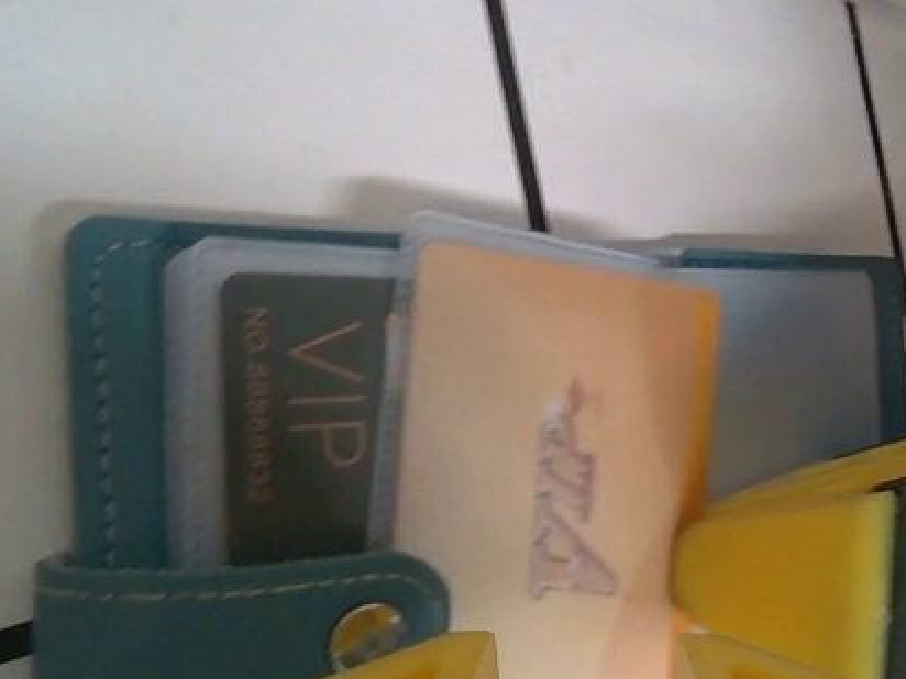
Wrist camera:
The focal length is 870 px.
### In a copy of this image mirrored top-to-bottom, is the black VIP card seen at (304, 418) to the left or right of the orange card seen at (557, 462)?
left

### If the orange card seen at (557, 462) were packed so it is in the same image column as the black VIP card seen at (304, 418), would that mean pushing it left?
yes

### If this image were displayed mirrored, would the part of the card holder seen at (117, 396) show up on the left or right half?
right

